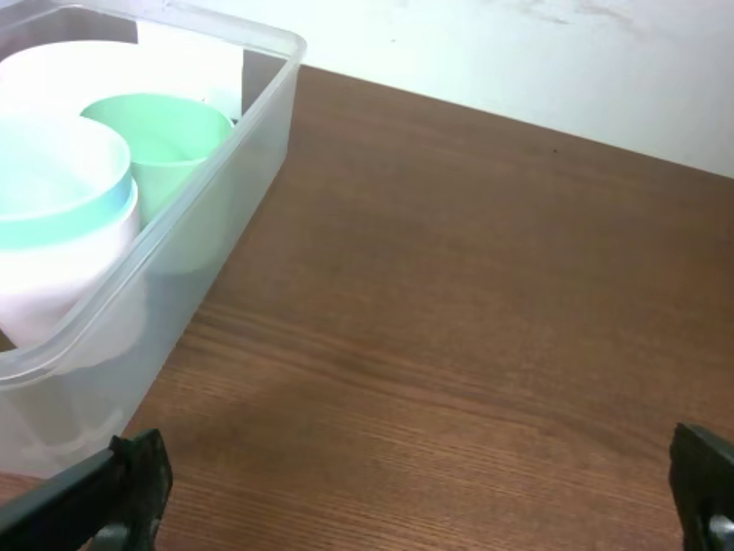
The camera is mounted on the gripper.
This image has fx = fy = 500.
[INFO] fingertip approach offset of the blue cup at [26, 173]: 0.146 meters
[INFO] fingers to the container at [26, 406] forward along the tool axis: 0.054 meters
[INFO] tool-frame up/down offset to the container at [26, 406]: 0.034 meters down
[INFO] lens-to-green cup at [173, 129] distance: 0.285 meters
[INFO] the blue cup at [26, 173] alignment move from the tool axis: 0.172 meters left; 0.020 meters up
